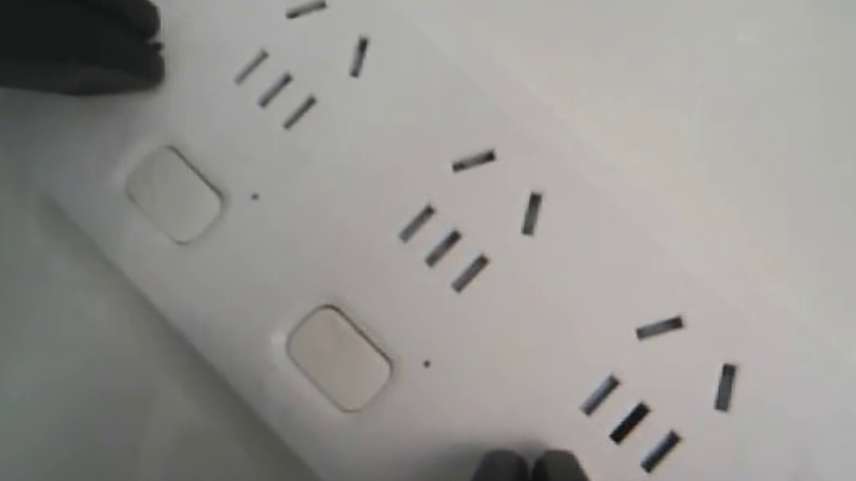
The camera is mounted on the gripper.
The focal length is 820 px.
<question>Length of the switch located at column 339, row 359, in centimeters? Answer in JSON.</question>
<answer>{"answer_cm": 1.7}</answer>
<question>Set the gripper width for the switch located at column 339, row 359: how wide is it, in centimeters? Answer in JSON.</question>
<answer>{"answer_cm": 1.1}</answer>
<question>Estimate the distance between the camera and the switch located at column 339, row 359. Measure in centimeters. Answer in JSON.</question>
<answer>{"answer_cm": 13.2}</answer>
<question>Say how far the power strip located at column 390, row 198 is from the switch located at column 339, row 359. Measure in centimeters. Answer in JSON.</question>
<answer>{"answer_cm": 2.8}</answer>
